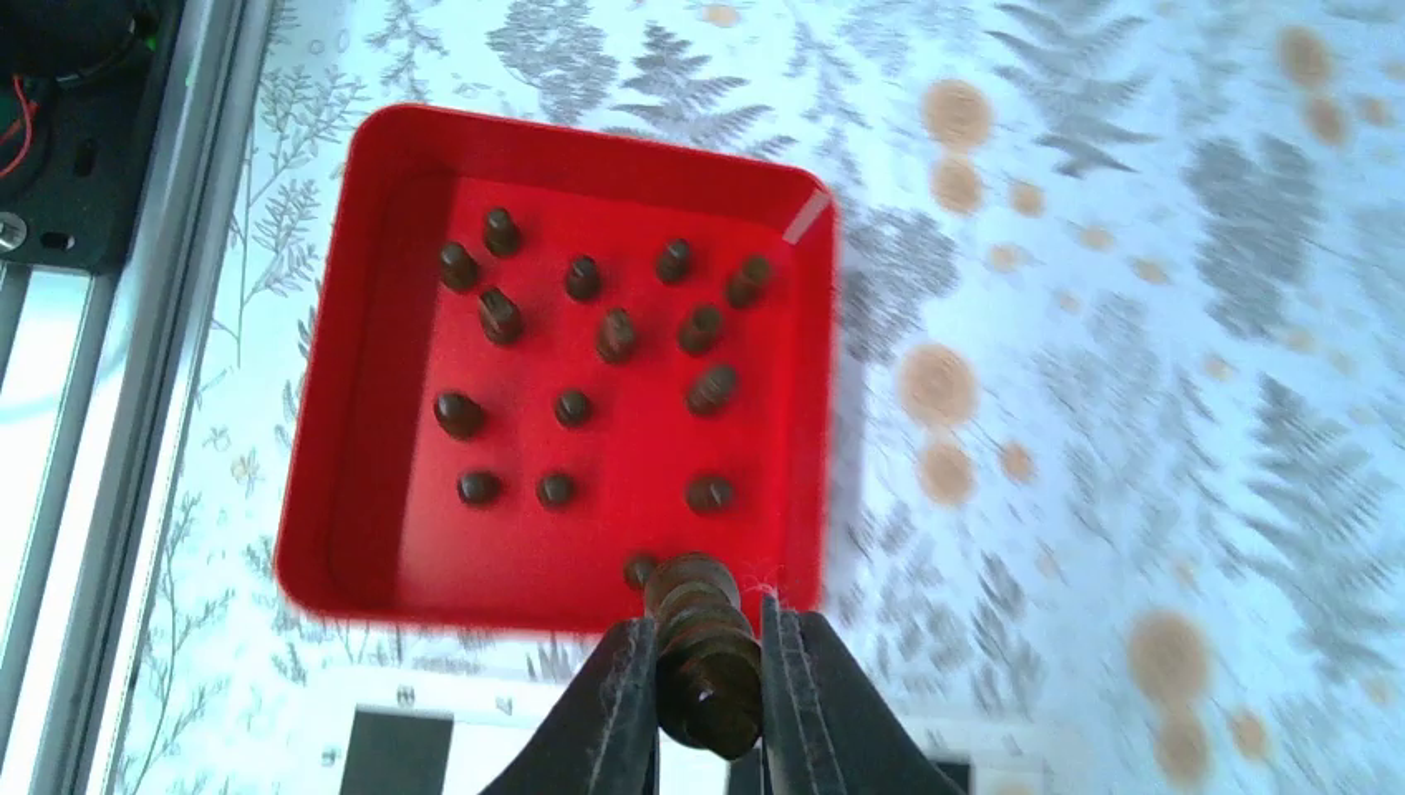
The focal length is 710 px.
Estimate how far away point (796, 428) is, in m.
0.308
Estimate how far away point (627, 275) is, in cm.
31.7
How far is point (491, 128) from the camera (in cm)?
27.1
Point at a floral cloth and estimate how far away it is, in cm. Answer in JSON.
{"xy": [1109, 164], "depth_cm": 38.0}
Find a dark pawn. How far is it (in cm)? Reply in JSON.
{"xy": [499, 227], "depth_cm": 28.7}
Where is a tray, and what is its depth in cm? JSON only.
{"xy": [401, 555], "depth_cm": 28.0}
